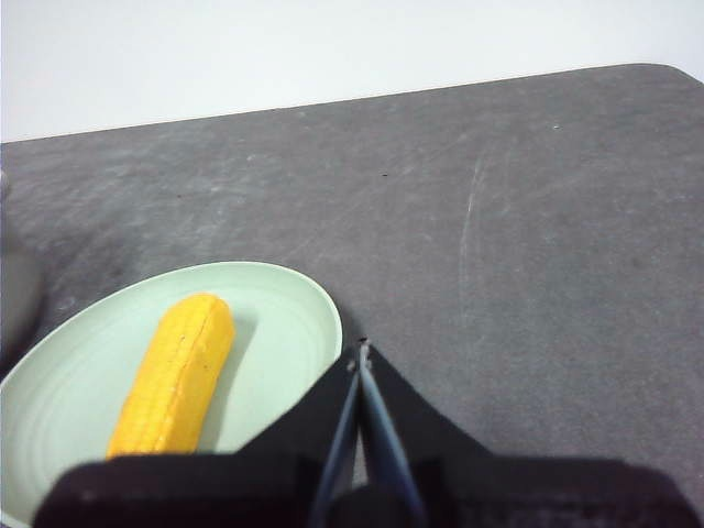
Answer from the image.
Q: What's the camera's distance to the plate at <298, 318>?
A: 32.6 centimeters
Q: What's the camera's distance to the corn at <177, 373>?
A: 25.6 centimeters
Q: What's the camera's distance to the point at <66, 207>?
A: 56.6 centimeters
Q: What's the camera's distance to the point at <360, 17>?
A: 69.3 centimeters
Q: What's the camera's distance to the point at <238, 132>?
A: 70.6 centimeters
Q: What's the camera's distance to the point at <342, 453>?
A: 9.6 centimeters
